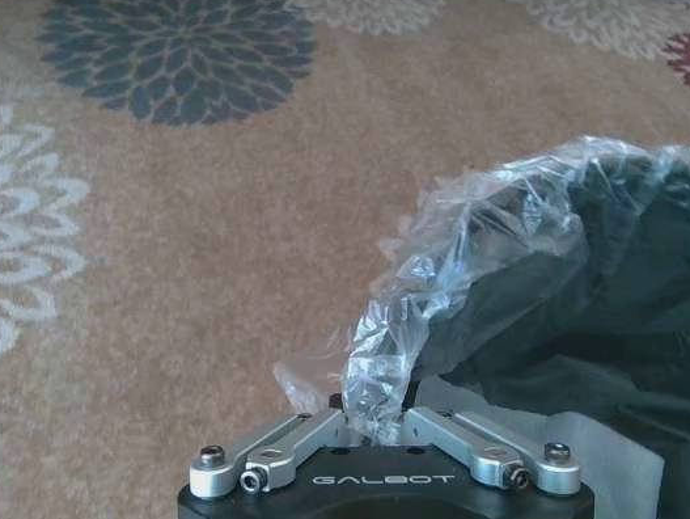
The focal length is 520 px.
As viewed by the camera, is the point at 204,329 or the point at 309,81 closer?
the point at 204,329

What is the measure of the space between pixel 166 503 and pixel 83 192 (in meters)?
0.345

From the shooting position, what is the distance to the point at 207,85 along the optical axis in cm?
69.1

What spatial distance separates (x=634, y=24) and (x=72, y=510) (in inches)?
45.22

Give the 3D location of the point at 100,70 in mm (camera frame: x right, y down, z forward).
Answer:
(-317, -244, 671)

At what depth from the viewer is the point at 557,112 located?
2.605 ft

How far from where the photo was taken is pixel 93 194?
0.566 metres

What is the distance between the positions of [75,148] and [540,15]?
805 mm

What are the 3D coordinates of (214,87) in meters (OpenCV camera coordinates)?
(-0.174, -0.228, 0.691)

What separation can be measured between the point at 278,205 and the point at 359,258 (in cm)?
11.5

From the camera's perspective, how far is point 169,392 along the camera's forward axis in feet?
1.522

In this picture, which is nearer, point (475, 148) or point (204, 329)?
point (204, 329)

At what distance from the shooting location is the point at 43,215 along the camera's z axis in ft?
1.773

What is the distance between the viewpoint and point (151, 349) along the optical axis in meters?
0.483

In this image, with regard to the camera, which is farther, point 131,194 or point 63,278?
point 131,194

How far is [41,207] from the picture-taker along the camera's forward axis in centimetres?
54.6

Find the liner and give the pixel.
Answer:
(469, 244)

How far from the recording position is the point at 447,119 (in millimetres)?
737
